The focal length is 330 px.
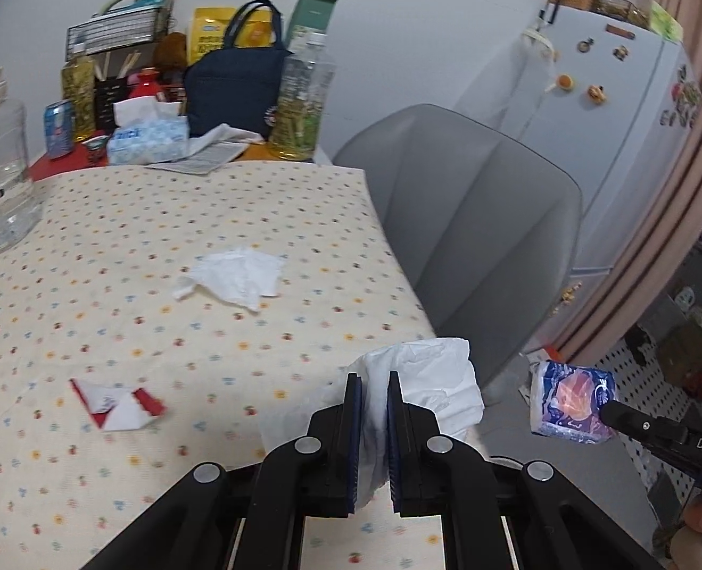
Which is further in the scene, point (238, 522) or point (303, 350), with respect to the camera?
point (303, 350)

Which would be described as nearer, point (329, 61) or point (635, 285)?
point (329, 61)

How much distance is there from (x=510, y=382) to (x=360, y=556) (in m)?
0.967

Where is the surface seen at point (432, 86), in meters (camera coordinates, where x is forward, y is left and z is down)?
(0.904, -0.254, -0.653)

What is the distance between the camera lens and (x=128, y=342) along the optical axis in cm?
21.3

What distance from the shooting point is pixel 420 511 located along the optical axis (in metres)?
0.061

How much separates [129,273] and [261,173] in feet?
0.862

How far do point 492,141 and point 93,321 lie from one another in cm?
64.7

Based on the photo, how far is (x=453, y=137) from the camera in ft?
1.801

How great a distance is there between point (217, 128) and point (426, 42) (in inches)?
28.39

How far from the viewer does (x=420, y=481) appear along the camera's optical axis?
0.210ft

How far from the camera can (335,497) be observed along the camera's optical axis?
59 mm

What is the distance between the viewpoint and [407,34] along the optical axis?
76.0cm

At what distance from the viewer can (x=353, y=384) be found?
0.347ft

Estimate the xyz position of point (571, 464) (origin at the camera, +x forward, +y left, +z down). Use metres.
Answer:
(0.950, -0.884, 0.723)

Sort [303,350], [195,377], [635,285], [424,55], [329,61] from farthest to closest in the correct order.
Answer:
[635,285]
[424,55]
[329,61]
[303,350]
[195,377]

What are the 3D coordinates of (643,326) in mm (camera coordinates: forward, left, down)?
(1908, -2445, 318)

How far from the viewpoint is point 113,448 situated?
152mm

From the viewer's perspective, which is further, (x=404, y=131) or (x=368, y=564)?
(x=404, y=131)

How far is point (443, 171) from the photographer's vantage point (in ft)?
1.841

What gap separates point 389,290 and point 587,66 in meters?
1.009

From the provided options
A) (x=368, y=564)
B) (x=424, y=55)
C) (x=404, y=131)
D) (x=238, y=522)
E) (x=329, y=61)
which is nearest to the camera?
(x=238, y=522)

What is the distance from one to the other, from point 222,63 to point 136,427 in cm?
57.7
